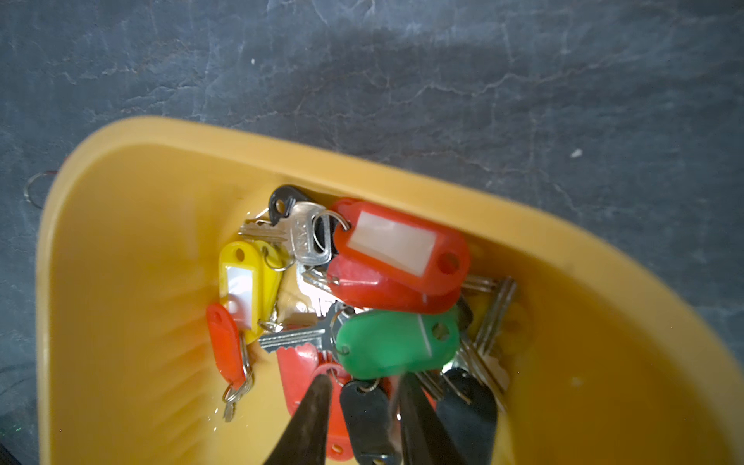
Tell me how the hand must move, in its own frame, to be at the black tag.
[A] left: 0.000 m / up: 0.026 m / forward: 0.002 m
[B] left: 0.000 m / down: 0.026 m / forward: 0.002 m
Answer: B
